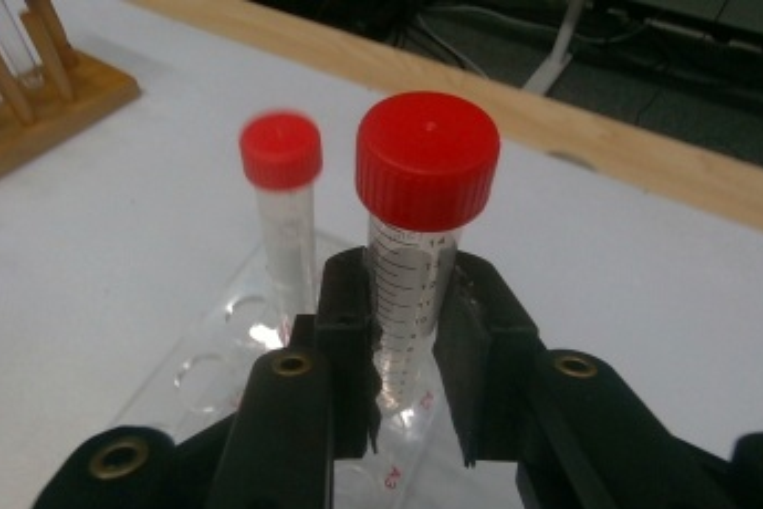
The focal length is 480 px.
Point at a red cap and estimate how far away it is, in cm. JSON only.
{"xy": [427, 136], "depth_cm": 6.5}
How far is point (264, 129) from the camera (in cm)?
12.2
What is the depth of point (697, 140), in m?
1.309
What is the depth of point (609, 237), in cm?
27.4
